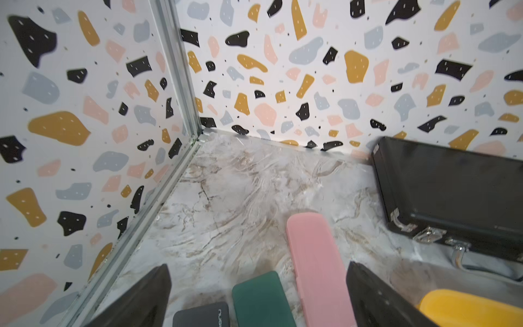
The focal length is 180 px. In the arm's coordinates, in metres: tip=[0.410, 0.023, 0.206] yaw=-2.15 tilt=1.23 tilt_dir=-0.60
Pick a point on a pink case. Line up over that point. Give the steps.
Pink case: at (320, 270)
Going straight down, the gripper lands at: (251, 325)
Error right in the image ≈ 0.106 m
Error up in the image ≈ 0.061 m
Image right, in the arm's axes = (cos(yaw), sin(yaw)) = (cos(-2.15), sin(-2.15)) = (-0.547, -0.837)
Image up, in the arm's axes = (-sin(yaw), cos(yaw)) = (0.837, -0.547)
Move = error right × image right + error up × image up = 0.106 × (-0.547, -0.837) + 0.061 × (0.837, -0.547) = (-0.007, -0.122) m
Target = tip + move = (0.410, 0.023) + (-0.007, -0.122) = (0.403, -0.099) m
Length of the move = √((-0.007)² + (-0.122)²) = 0.122 m
Lined up to begin with (within 0.02 m)? 0.122 ≥ 0.02, so no
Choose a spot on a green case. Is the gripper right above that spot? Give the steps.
Green case: at (262, 308)
Going straight down, the gripper lands at: (251, 325)
Error right in the image ≈ 0.014 m
Error up in the image ≈ 0.014 m
Image right, in the arm's axes = (cos(yaw), sin(yaw)) = (cos(-2.15), sin(-2.15)) = (-0.547, -0.837)
Image up, in the arm's axes = (-sin(yaw), cos(yaw)) = (0.837, -0.547)
Move = error right × image right + error up × image up = 0.014 × (-0.547, -0.837) + 0.014 × (0.837, -0.547) = (0.004, -0.019) m
Target = tip + move = (0.410, 0.023) + (0.004, -0.019) = (0.414, 0.004) m
Length of the move = √(0.004² + (-0.019)²) = 0.019 m
Lined up (within 0.02 m)? 0.019 < 0.02, so yes
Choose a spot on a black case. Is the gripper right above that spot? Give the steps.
Black case: at (455, 191)
Going straight down, the gripper lands at: (251, 325)
Error right in the image ≈ 0.353 m
Error up in the image ≈ 0.165 m
Image right, in the arm's axes = (cos(yaw), sin(yaw)) = (cos(-2.15), sin(-2.15)) = (-0.547, -0.837)
Image up, in the arm's axes = (-sin(yaw), cos(yaw)) = (0.837, -0.547)
Move = error right × image right + error up × image up = 0.353 × (-0.547, -0.837) + 0.165 × (0.837, -0.547) = (-0.055, -0.386) m
Target = tip + move = (0.410, 0.023) + (-0.055, -0.386) = (0.355, -0.363) m
Length of the move = √((-0.055)² + (-0.386)²) = 0.390 m
Lined up (within 0.02 m)? 0.390 ≥ 0.02, so no
